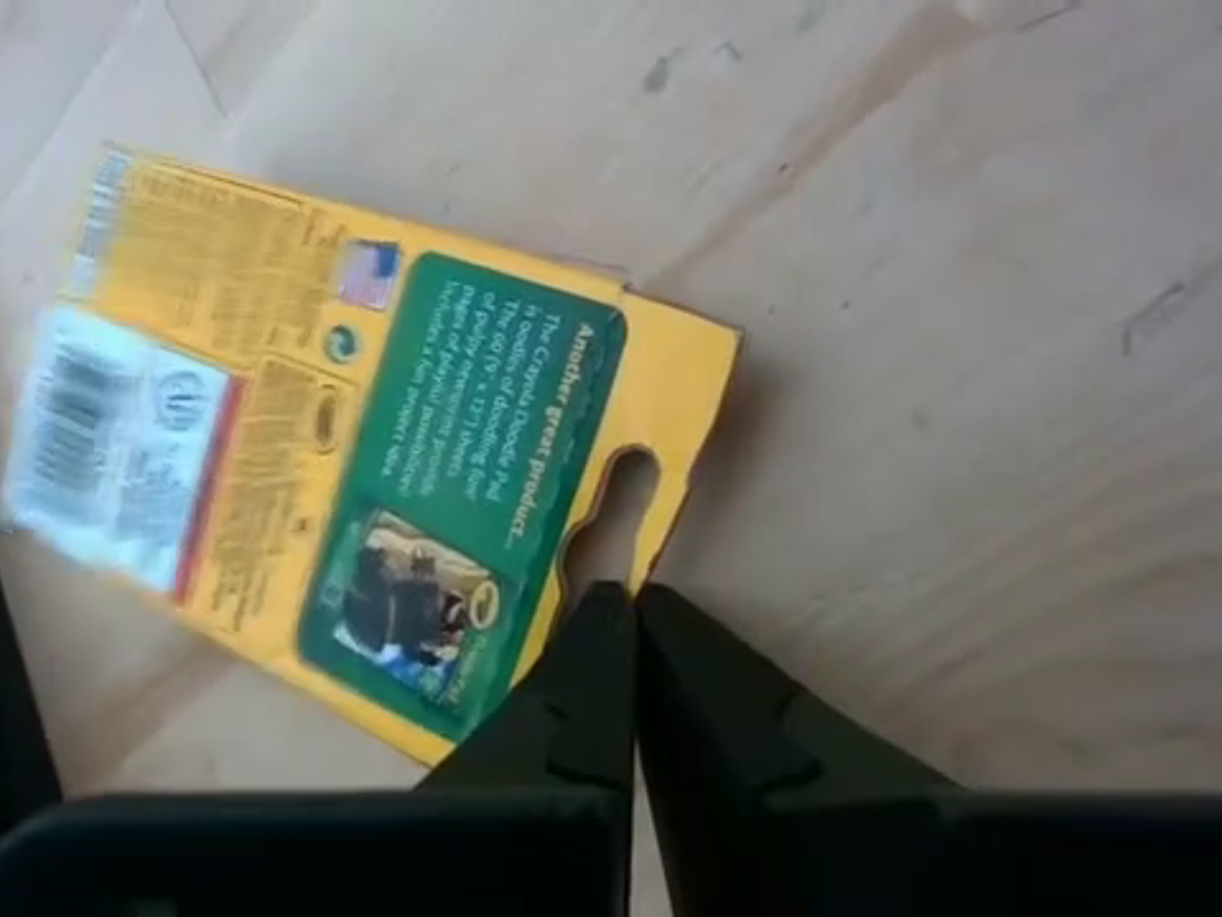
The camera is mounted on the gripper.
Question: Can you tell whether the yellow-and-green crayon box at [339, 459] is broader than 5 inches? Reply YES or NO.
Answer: NO

